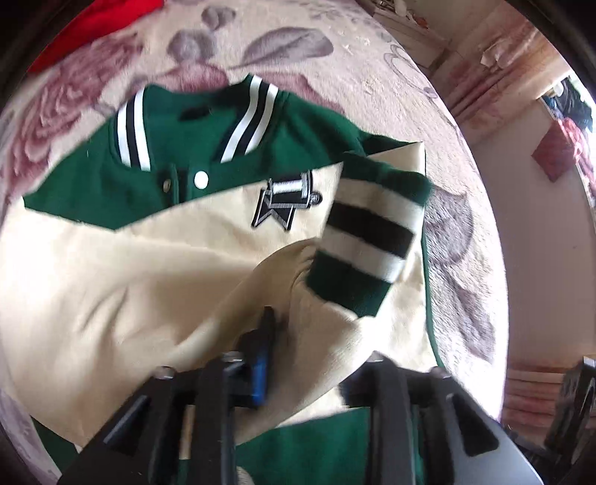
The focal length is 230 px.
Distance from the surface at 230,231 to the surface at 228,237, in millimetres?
It's about 6 mm.

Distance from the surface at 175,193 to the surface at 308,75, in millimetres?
It's about 289 mm.

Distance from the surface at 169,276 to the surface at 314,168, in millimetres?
It's about 162 mm.

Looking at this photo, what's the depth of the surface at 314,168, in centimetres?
About 21.2 cm.

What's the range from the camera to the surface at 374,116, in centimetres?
About 29.0 cm.

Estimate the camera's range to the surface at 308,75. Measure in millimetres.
About 288 mm.

